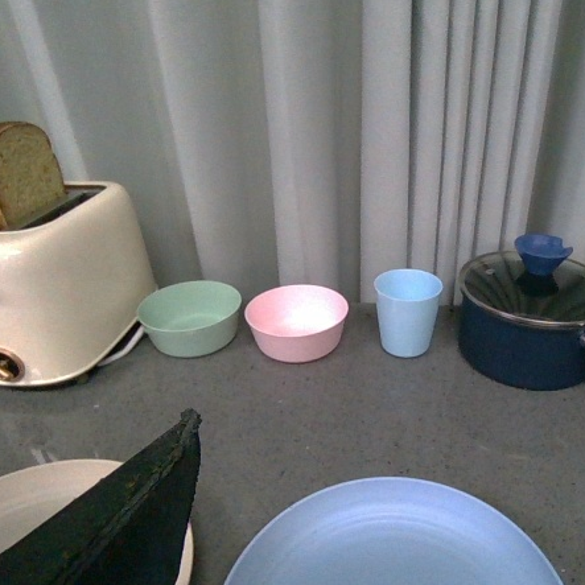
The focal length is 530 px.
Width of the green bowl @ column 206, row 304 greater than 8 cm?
yes
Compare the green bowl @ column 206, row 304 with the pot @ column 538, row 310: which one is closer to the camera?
The closer one is the pot.
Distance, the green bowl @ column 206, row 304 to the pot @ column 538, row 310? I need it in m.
~0.397 m
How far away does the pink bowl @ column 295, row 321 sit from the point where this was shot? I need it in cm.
Somewhere near 64.3 cm.
